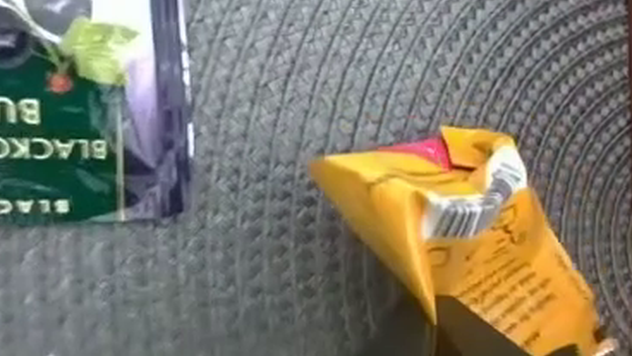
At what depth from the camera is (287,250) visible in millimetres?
113

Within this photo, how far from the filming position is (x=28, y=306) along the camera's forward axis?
10.0 cm

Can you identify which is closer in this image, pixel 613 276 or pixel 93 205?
pixel 93 205

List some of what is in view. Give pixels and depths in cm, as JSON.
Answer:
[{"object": "crumpled yellow tea sachet", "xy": [492, 258], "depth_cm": 11.2}]

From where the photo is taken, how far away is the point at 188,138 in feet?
0.362

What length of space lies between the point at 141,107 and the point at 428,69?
61 millimetres

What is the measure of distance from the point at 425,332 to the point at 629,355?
3.08 inches

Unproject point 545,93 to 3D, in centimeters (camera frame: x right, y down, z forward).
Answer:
(5.6, -2.1, 13.3)

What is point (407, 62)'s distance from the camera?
0.410 ft

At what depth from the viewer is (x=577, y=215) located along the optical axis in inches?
5.15

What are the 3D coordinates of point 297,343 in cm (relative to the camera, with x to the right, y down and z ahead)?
(-0.4, 3.3, 11.0)

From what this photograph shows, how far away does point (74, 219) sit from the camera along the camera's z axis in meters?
0.103

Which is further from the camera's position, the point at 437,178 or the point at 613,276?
the point at 613,276

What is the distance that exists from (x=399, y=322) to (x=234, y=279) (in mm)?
36

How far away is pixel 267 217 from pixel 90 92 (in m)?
0.038

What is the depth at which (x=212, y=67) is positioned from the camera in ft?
0.375

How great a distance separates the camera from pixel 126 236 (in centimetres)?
10.6
